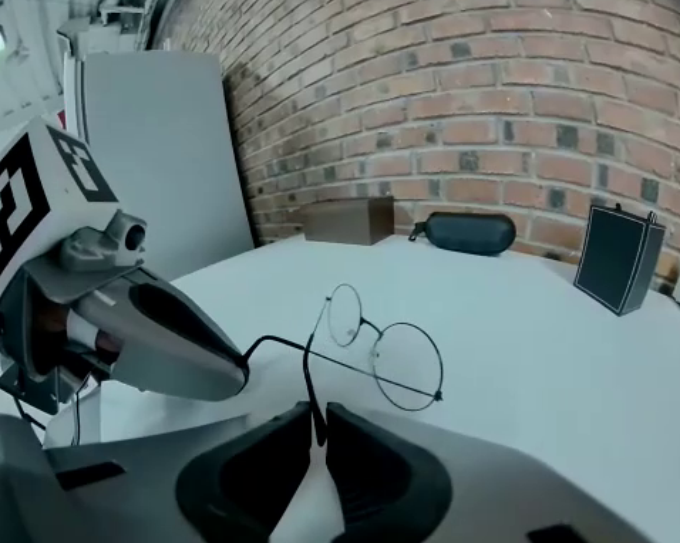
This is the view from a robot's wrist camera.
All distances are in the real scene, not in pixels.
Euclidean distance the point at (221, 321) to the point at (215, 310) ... 3.9 centimetres
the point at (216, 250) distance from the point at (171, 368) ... 75.8 centimetres
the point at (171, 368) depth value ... 8.2 centimetres
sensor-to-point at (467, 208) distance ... 42.6 centimetres
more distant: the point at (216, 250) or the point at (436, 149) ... The point at (216, 250)
